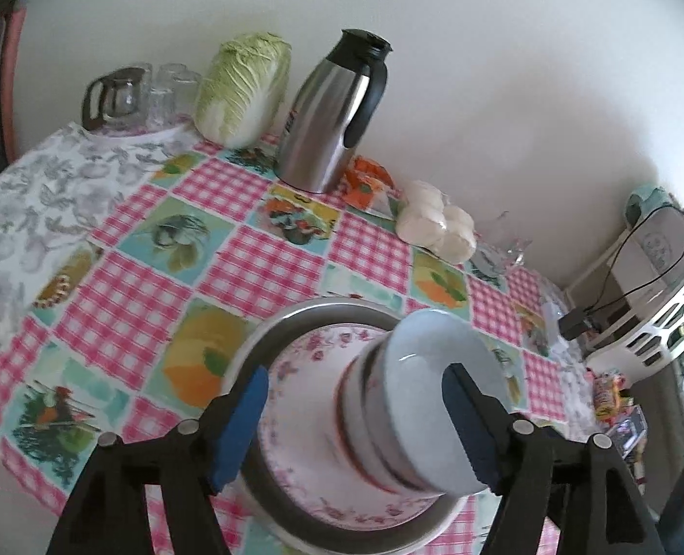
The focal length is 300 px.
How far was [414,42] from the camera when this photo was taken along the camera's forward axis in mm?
429

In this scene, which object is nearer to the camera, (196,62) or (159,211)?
(159,211)

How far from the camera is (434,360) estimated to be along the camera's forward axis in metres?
0.177

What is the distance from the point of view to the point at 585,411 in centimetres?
41.8

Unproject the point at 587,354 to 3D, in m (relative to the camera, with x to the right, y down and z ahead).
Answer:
(0.623, 0.189, 0.549)

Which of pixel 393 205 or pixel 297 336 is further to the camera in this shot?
pixel 393 205

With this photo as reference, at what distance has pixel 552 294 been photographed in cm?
63.9

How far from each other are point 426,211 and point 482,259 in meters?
0.185

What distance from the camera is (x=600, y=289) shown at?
666 mm

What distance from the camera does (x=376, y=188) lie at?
48.8cm

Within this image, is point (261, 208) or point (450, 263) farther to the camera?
point (450, 263)

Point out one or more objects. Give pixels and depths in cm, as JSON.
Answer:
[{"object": "pale blue bowl", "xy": [432, 370], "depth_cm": 17.0}, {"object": "floral-rimmed plate", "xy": [306, 370], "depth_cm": 24.6}]

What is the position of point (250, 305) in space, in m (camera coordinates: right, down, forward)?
(-0.099, 0.030, 0.309)

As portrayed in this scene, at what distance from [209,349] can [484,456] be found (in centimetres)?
25.7

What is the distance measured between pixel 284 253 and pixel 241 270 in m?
0.065

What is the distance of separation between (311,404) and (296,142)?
377 mm

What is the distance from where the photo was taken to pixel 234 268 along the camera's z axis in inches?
12.98

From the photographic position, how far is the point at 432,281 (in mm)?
454
